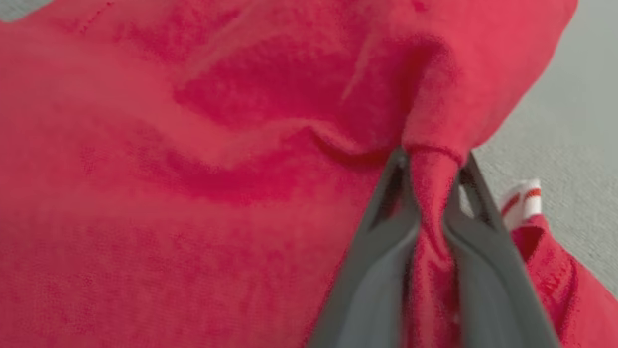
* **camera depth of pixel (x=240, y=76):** 141mm
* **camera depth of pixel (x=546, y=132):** 311mm
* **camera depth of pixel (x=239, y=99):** 143mm
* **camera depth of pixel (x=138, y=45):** 170mm
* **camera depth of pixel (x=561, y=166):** 299mm
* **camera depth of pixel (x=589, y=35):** 516mm
